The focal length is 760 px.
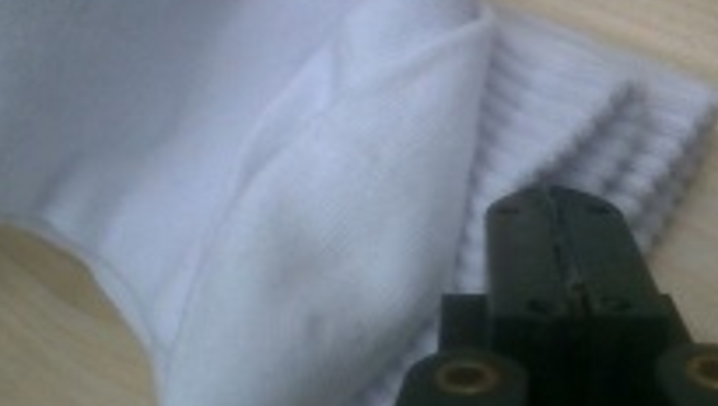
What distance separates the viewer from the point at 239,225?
0.308ft

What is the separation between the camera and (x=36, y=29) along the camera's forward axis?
0.111 metres

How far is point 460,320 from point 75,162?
5.5 cm

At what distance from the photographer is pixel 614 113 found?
9.2cm

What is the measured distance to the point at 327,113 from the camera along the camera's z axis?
9.4 centimetres

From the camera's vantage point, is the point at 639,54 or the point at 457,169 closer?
the point at 457,169

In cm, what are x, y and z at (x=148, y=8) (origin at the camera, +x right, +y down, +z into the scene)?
(-2.5, -2.3, 9.6)

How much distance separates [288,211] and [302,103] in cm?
1.5

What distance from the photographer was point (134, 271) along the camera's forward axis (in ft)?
0.364

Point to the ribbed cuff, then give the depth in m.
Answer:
(611, 120), 0.092 m

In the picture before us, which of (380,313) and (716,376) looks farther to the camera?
(380,313)

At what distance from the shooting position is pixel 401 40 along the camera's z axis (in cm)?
9.4

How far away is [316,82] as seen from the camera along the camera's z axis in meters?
0.098

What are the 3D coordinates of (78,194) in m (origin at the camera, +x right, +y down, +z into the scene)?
(-0.036, -0.001, 0.105)

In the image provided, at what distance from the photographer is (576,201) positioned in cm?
8.8

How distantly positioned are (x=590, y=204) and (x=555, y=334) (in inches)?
0.86

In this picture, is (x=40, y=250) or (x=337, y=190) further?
(x=40, y=250)

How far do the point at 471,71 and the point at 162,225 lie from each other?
0.046 meters
